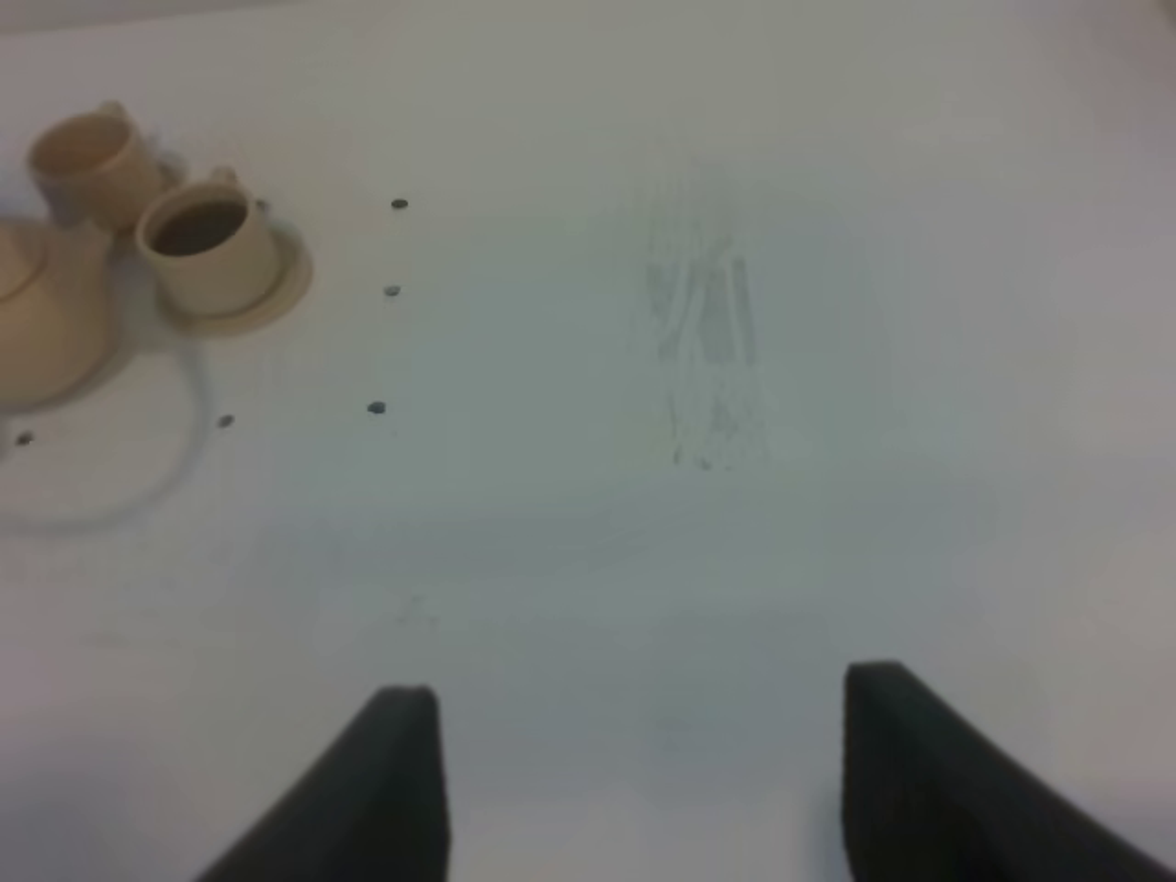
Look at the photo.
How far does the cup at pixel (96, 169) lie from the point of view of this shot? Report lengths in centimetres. about 55 centimetres
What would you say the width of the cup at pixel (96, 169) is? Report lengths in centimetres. about 5 centimetres
